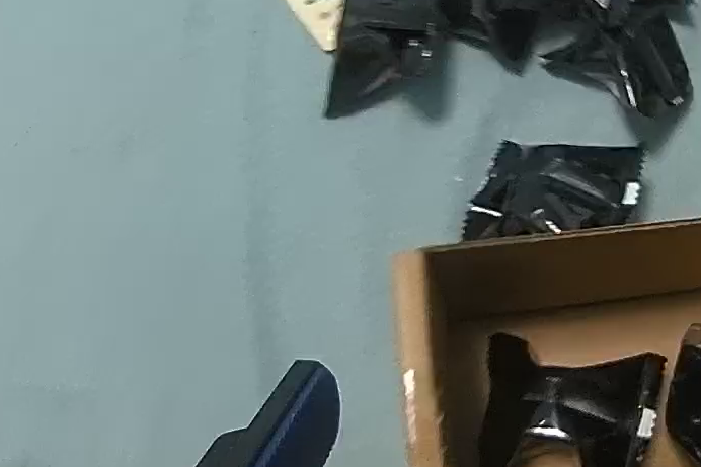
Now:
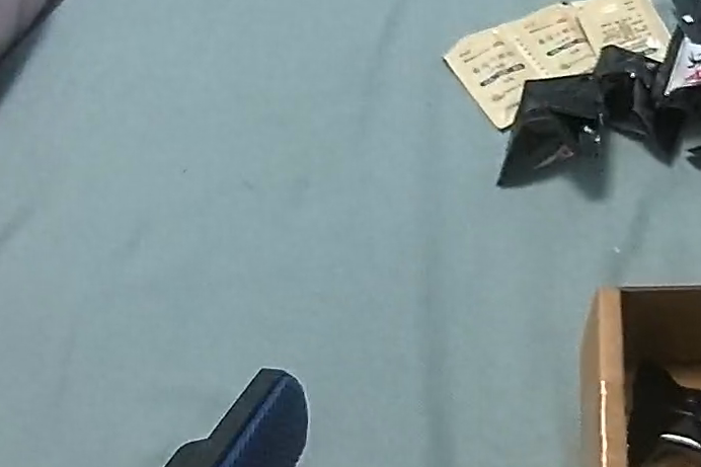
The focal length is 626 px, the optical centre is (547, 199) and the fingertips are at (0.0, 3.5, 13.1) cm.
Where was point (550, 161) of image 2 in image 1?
[379, 83]
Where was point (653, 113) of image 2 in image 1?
[496, 17]
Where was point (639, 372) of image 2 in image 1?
[490, 344]
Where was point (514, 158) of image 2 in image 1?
[338, 84]
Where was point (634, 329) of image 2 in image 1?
[453, 293]
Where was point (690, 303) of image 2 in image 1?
[525, 255]
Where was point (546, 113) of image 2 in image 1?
[365, 31]
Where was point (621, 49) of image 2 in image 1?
out of view
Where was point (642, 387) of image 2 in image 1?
[496, 364]
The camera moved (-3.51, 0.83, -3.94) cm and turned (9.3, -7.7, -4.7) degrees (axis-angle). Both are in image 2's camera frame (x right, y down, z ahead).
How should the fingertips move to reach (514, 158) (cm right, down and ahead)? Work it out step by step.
Same point in image 1: (338, 84)
Lens distortion: too large to triangulate
Depth by eye ≈ 30.9 cm
Right of the camera = (x − centre x) × depth ÷ focal length = (514 − 547) × 30.9 ÷ 626 = -1.6 cm
Down from the camera = (y − centre y) × depth ÷ focal length = (158 − 199) × 30.9 ÷ 626 = -2.0 cm
Offset = (right, down, depth) − fingertips = (-1.6, -2.0, 30.9) − (0.0, 3.5, 13.1) = (-1.6, -5.5, 17.8) cm
Would closing now pinch that exact spot? no
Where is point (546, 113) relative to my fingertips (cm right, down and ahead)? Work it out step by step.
Same point in image 1: (365, 31)
Lens distortion: too large to triangulate
Depth by eye ≈ 29.6 cm
Right of the camera = (x − centre x) × depth ÷ focal length = (546 − 547) × 29.6 ÷ 626 = 0.0 cm
Down from the camera = (y − centre y) × depth ÷ focal length = (113 − 199) × 29.6 ÷ 626 = -4.1 cm
Offset = (right, down, depth) − fingertips = (0.0, -4.1, 29.6) − (0.0, 3.5, 13.1) = (0.0, -7.6, 16.5) cm
Would closing now pinch that exact spot? no
